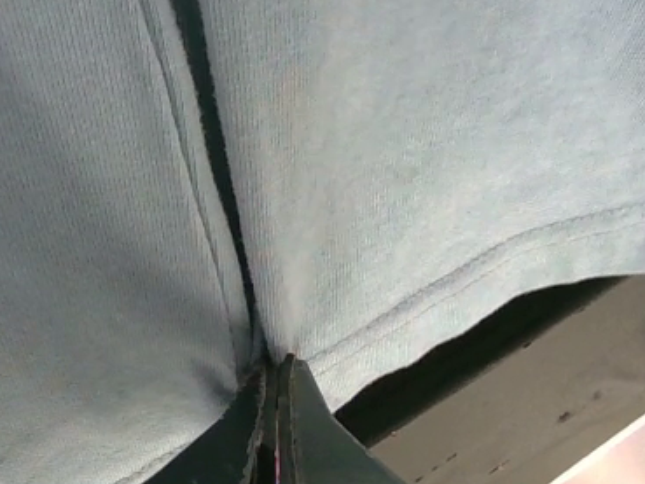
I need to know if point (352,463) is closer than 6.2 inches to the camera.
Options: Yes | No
Yes
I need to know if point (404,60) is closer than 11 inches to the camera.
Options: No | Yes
Yes
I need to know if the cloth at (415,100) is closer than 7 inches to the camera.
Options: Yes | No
Yes
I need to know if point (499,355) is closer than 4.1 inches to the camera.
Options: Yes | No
No
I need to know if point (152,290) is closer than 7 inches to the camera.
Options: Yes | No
Yes
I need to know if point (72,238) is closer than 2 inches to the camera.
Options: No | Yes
No
